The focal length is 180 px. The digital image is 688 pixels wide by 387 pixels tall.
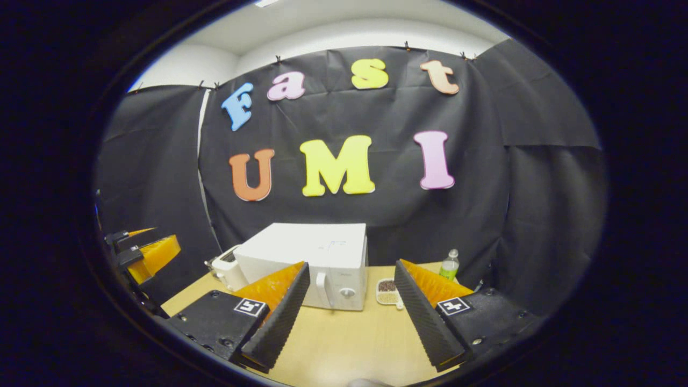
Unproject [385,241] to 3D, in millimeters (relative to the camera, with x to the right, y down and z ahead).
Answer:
(198, 250, 833)

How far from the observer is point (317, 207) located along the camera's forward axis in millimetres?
843

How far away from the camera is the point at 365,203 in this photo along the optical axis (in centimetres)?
82.0

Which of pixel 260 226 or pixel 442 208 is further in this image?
pixel 260 226

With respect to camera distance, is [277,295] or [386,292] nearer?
[277,295]

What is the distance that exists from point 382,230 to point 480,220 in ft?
1.807

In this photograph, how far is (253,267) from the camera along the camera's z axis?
429 mm

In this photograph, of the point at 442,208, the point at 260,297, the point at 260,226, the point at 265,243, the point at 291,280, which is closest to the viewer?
the point at 260,297

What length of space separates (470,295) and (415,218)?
0.769 metres

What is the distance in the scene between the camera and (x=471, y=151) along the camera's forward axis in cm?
65.8

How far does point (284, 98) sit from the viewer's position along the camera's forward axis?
2.419ft

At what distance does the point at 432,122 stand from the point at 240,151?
1.034m

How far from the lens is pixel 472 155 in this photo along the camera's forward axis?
658mm

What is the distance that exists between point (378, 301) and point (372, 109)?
936mm

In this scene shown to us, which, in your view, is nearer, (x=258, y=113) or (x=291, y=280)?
(x=291, y=280)

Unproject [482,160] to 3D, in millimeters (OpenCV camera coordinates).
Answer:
(688, -212, 643)

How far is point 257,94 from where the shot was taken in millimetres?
737

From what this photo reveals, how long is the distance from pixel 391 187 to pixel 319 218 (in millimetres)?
389

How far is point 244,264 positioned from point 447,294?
0.550 metres

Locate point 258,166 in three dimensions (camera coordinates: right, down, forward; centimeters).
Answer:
(-46.7, -18.5, 81.6)

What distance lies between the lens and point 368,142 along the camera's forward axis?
0.780 m

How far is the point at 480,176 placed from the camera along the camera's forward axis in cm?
66.4

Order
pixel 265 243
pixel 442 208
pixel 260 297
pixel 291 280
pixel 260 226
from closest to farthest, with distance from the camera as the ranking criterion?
pixel 260 297
pixel 291 280
pixel 265 243
pixel 442 208
pixel 260 226
